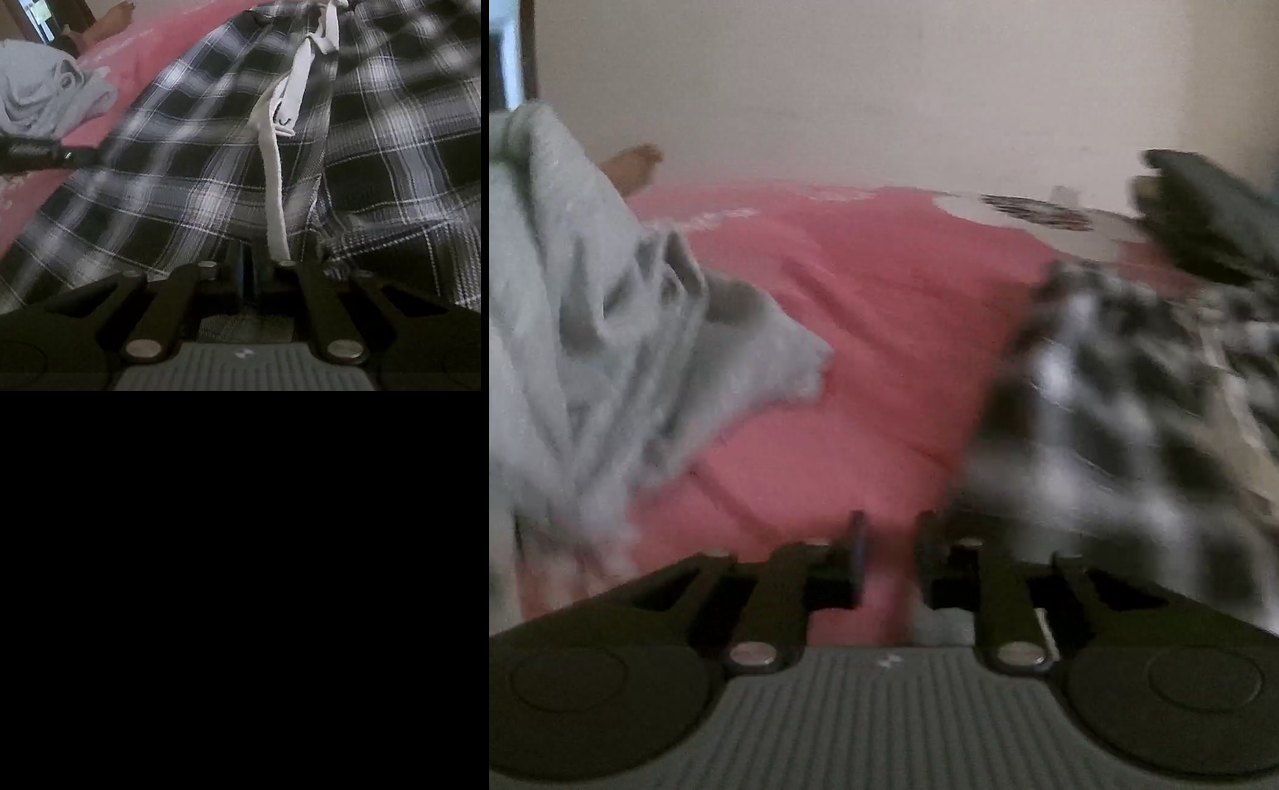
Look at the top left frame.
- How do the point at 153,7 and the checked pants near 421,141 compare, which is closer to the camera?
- the checked pants near 421,141
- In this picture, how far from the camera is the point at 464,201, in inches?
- 4.5 in
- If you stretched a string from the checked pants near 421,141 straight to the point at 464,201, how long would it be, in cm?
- 4.0 cm
